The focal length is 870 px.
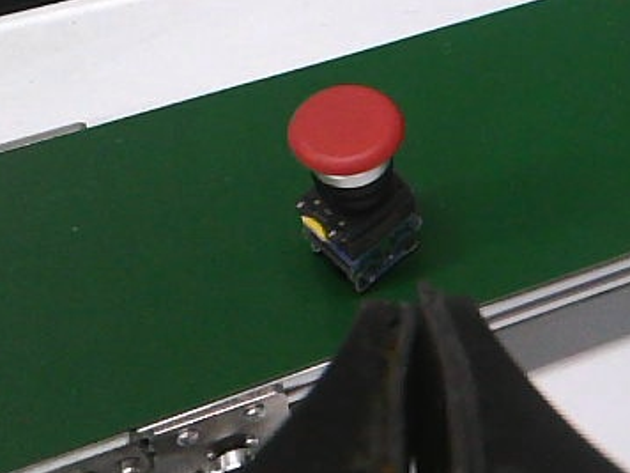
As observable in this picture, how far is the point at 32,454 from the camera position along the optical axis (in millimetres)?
318

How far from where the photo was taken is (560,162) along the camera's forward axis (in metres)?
0.357

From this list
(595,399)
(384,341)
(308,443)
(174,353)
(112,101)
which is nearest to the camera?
(308,443)

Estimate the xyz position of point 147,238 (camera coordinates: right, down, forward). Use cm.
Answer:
(-6.7, 0.0, 36.4)

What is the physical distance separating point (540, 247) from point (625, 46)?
0.121 metres

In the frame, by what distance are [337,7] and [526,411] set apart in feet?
1.545

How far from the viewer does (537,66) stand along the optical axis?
389 millimetres

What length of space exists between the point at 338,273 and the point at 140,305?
0.251 ft

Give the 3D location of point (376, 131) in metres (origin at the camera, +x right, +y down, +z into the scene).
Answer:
(0.020, -0.034, 0.278)

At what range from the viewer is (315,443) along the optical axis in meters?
0.082

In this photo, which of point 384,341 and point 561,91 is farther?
point 561,91

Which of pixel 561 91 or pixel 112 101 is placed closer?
pixel 561 91

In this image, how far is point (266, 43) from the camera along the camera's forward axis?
518mm

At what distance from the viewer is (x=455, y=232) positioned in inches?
13.56

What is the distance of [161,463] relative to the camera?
0.327 meters

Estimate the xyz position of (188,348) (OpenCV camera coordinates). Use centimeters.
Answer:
(-4.6, 4.1, 33.3)

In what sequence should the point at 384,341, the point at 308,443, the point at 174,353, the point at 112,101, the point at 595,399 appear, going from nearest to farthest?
the point at 308,443 → the point at 384,341 → the point at 174,353 → the point at 595,399 → the point at 112,101

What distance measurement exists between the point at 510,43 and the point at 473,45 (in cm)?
1.8

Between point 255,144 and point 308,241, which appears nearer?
point 308,241

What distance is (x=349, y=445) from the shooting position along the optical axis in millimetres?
81

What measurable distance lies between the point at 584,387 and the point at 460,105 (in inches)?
5.29

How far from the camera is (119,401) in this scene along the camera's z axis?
325 millimetres

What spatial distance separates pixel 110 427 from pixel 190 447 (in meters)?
0.029
